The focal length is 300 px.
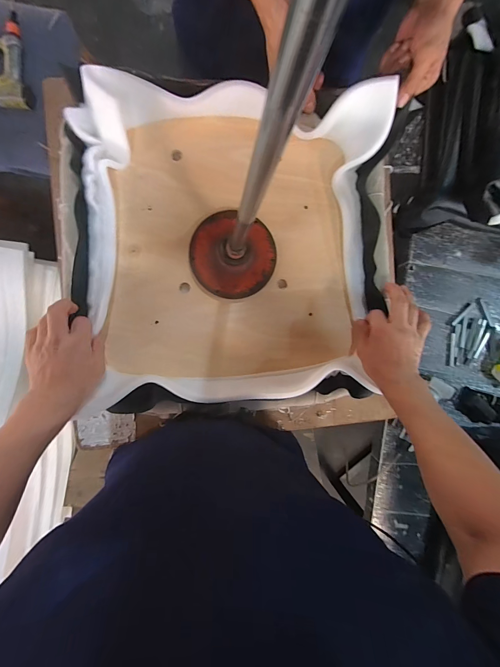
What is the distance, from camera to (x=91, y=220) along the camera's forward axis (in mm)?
476

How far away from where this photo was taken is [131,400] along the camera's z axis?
48.3cm

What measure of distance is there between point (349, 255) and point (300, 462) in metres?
0.389

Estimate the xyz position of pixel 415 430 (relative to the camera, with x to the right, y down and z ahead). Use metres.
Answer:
(0.226, 0.132, 0.413)

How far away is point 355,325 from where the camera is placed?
548 mm

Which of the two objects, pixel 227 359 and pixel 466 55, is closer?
pixel 227 359

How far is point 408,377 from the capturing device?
44.5 cm

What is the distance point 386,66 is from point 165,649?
0.881 m

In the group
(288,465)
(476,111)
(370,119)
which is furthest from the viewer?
(476,111)

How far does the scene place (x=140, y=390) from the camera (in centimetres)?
48.7

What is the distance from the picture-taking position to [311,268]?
0.542m

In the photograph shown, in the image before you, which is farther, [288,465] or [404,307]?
[288,465]

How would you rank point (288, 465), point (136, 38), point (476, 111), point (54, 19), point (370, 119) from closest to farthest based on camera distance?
1. point (370, 119)
2. point (288, 465)
3. point (476, 111)
4. point (54, 19)
5. point (136, 38)

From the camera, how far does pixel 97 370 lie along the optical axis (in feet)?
1.471

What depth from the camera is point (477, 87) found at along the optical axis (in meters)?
0.716

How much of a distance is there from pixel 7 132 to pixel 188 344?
890 millimetres

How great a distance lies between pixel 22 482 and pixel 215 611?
12.67 inches

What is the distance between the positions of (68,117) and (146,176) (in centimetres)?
12.3

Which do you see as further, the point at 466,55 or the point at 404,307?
the point at 466,55

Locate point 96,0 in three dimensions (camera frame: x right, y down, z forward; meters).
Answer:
(-0.766, -1.657, 1.511)

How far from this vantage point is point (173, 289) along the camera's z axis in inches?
20.30

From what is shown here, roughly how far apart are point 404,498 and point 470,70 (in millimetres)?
1154

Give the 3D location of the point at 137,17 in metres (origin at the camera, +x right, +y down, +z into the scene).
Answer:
(-0.612, -1.716, 1.650)
